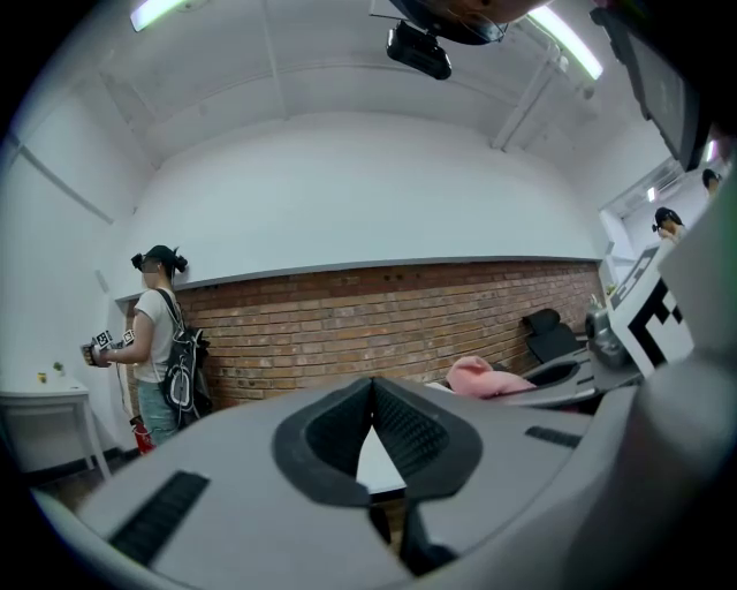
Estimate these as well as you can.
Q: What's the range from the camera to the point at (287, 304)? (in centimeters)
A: Approx. 90.1 cm.
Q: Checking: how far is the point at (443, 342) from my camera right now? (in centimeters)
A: Approx. 91.7 cm.
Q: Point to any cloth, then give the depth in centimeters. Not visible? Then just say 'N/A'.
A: (484, 377), 13.6 cm
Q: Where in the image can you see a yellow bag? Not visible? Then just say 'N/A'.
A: N/A
